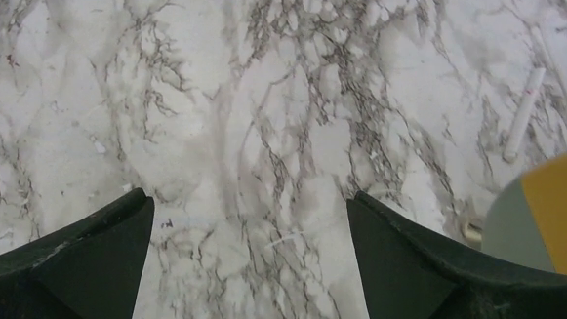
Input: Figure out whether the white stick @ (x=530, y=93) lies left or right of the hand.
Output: Right.
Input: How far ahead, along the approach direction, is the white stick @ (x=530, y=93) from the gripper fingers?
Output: About 23.0cm.
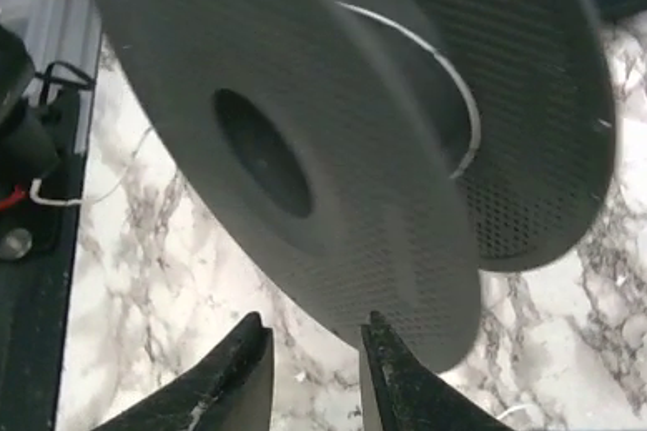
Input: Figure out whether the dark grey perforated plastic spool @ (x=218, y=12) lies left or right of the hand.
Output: Left.
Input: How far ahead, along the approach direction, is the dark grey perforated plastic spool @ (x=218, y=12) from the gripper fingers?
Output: About 9.1cm.
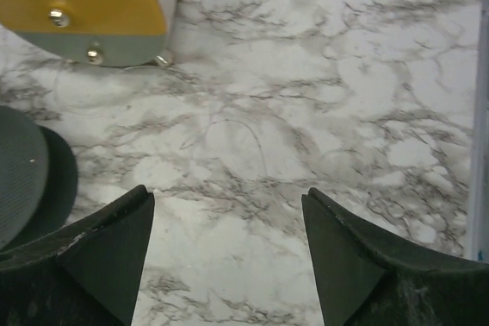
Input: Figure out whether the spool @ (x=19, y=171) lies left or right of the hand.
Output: Left.
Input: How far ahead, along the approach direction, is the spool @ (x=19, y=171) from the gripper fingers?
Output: About 16.2cm.
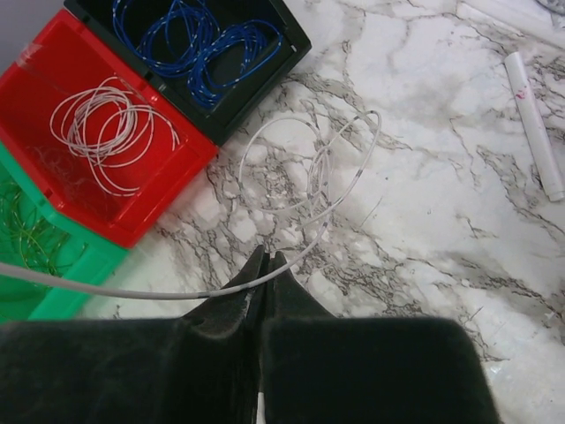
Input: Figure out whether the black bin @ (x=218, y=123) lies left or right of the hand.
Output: Left.
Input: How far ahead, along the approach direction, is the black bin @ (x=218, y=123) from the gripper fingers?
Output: About 16.6cm.
